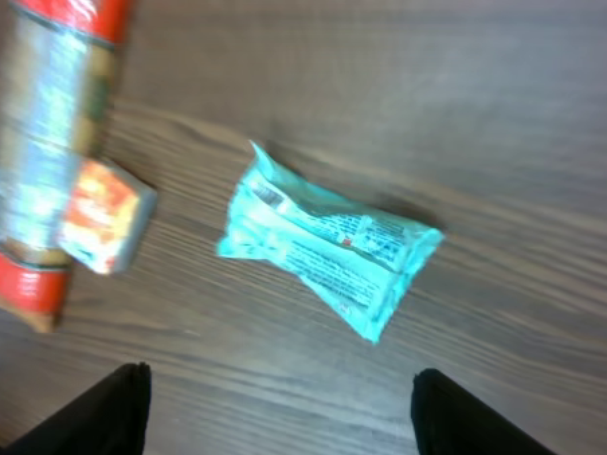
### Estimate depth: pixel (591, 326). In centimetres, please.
The range from the camera to pixel (591, 326) is 26.1 centimetres.

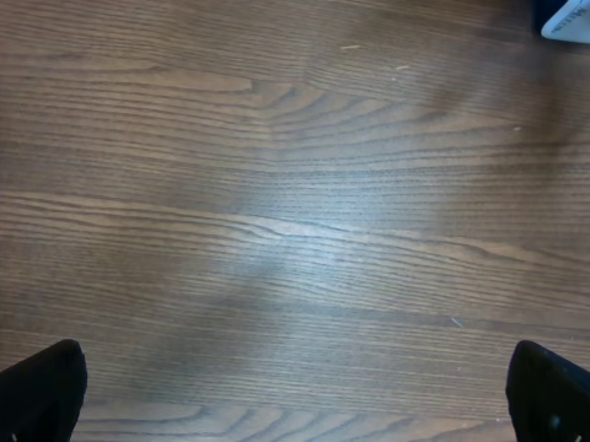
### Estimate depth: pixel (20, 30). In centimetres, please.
The range from the camera to pixel (20, 30) is 33.7 centimetres.

